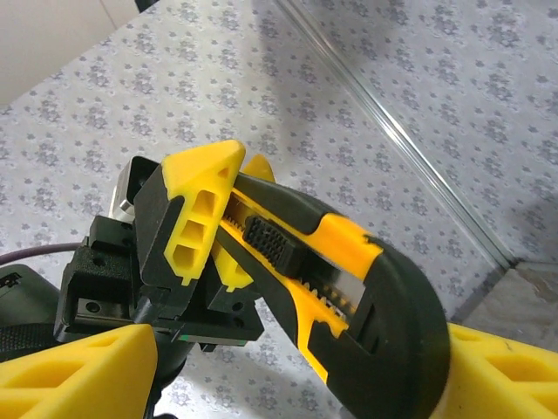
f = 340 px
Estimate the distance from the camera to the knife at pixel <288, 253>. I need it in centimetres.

10.3 centimetres.

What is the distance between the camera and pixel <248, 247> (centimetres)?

12.5 centimetres.

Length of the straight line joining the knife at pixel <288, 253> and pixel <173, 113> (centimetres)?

67.4 centimetres.

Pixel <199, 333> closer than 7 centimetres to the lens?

No.

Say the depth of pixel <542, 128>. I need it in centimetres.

50.3 centimetres.

